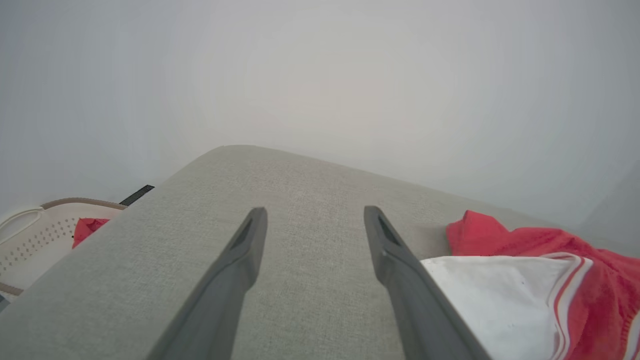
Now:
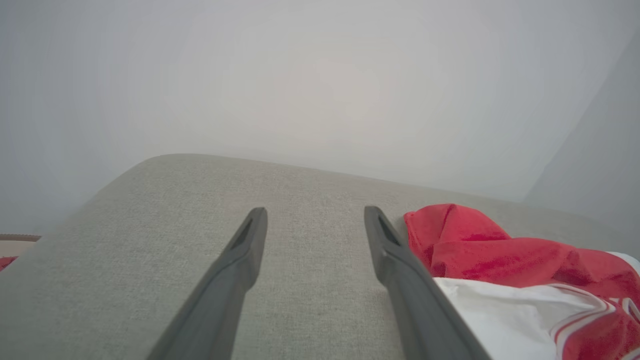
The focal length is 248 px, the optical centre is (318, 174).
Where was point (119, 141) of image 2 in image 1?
[190, 128]
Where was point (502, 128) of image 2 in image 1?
[564, 148]
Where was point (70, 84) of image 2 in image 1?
[157, 76]
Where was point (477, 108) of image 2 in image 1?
[539, 125]
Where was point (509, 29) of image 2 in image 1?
[581, 47]
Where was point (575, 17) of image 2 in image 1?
out of view
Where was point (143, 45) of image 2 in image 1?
[222, 46]
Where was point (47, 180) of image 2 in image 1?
[127, 156]
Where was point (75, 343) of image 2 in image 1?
[171, 287]
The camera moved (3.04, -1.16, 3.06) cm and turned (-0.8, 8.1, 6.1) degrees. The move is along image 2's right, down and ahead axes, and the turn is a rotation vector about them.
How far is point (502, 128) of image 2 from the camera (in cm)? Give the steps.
Match in image 1: (564, 148)
Lens distortion: too large to triangulate
Depth ≈ 63.1 cm
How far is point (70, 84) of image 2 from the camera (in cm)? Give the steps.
Match in image 1: (157, 76)
Lens distortion: too large to triangulate
Depth ≈ 54.3 cm
